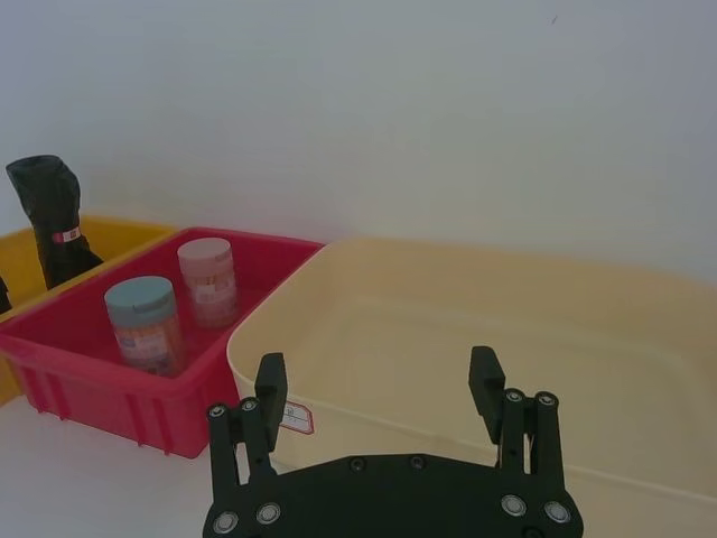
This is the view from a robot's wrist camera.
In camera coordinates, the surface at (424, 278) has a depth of 45.9 cm.
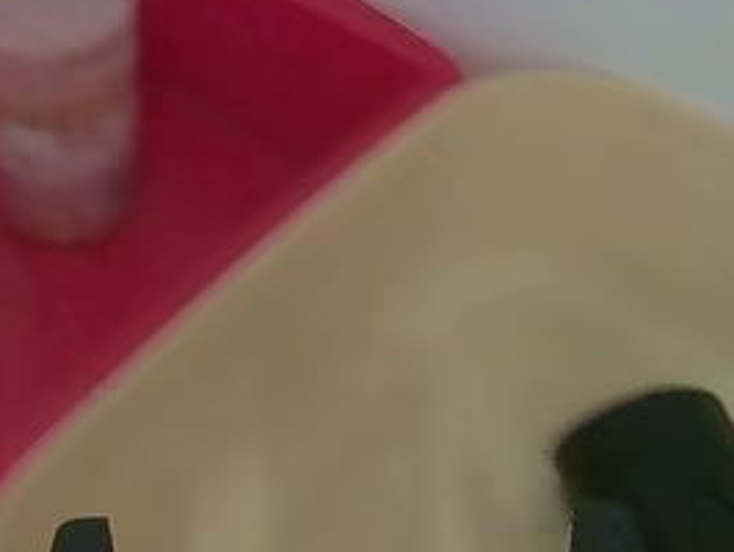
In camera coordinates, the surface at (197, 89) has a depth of 38.7 cm.
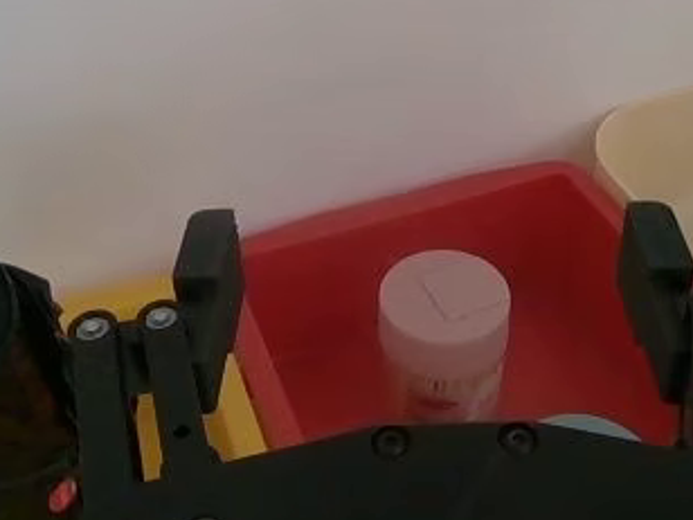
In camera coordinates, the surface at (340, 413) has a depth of 40.3 cm.
